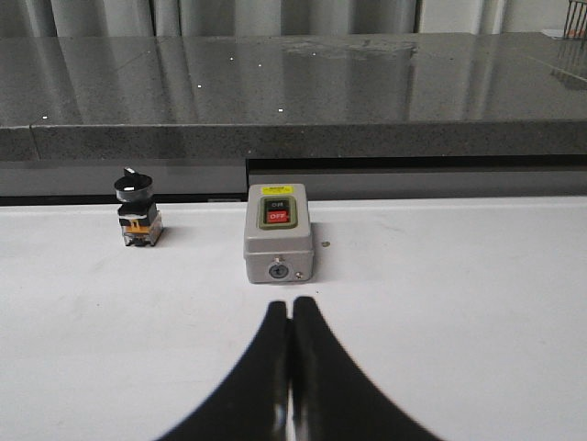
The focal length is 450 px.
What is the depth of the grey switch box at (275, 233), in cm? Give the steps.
Actual size ≈ 5.5 cm
Opposite edges: (245, 233), (311, 233)
Apparent size = 311 − 245 = 66 px
Distance = focal length × actual size ÷ apparent size = 450 × 5.5 ÷ 66 = 37.5 cm
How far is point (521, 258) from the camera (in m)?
0.421
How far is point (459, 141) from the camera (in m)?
0.479
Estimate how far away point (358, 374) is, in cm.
7.9
